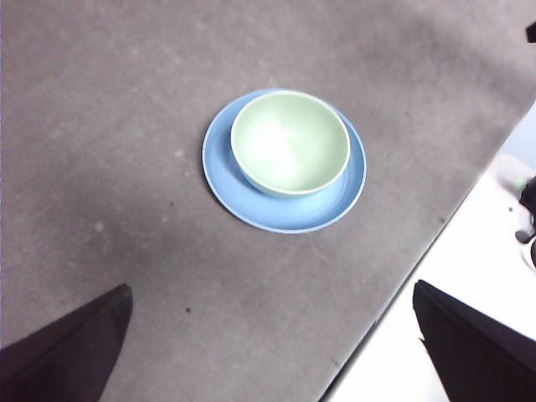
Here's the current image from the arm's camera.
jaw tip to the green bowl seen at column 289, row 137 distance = 388 mm
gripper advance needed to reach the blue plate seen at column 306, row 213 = 315 mm
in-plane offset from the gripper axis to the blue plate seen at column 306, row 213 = 37 mm to the right; 102 mm down
